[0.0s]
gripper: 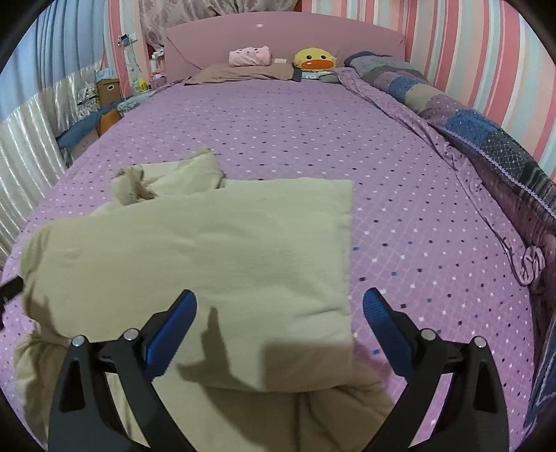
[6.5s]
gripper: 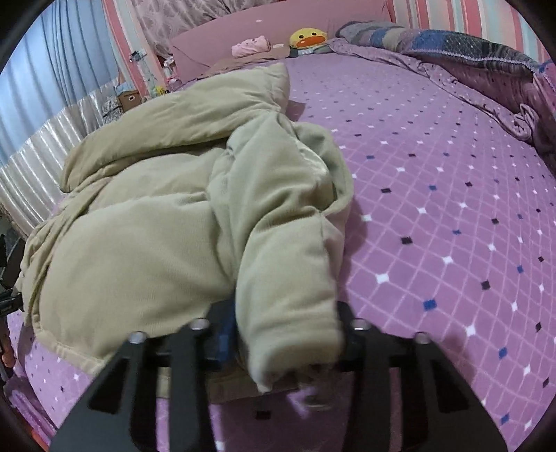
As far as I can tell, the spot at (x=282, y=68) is 28.5 centimetres from the camera.
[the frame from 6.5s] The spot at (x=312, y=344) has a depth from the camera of 6.4 centimetres.
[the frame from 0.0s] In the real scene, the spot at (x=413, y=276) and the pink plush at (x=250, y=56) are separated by 157.3 centimetres, point to point.
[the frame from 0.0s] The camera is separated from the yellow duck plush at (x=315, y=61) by 110.5 centimetres.
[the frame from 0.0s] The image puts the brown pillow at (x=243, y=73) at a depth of 111.4 centimetres.
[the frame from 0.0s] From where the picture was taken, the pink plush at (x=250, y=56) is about 111.4 centimetres away.
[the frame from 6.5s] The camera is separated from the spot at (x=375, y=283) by 12.0 centimetres.
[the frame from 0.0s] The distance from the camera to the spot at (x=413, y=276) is 27.1 centimetres.
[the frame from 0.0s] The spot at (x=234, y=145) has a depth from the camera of 50.2 centimetres.
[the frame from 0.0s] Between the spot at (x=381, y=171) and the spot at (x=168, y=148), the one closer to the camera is the spot at (x=381, y=171).
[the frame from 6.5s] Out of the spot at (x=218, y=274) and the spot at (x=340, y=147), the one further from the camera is the spot at (x=340, y=147).
